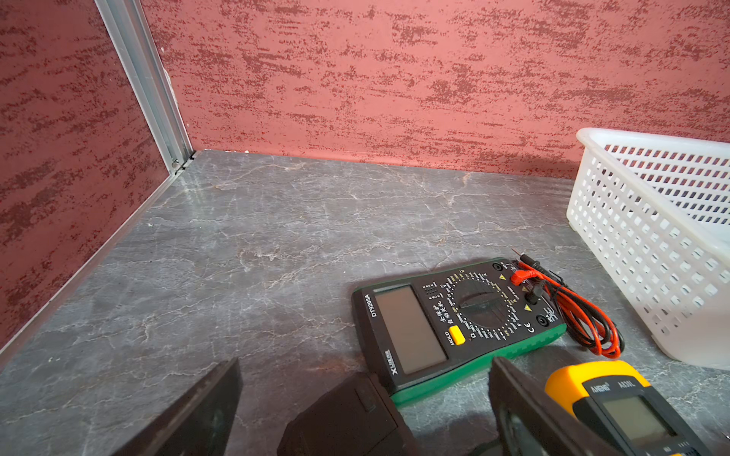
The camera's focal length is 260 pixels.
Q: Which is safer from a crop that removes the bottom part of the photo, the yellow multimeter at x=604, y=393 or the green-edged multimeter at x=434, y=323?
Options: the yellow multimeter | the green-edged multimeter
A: the green-edged multimeter
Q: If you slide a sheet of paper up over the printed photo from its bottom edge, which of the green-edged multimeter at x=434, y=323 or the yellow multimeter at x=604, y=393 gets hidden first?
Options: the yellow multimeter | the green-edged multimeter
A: the yellow multimeter
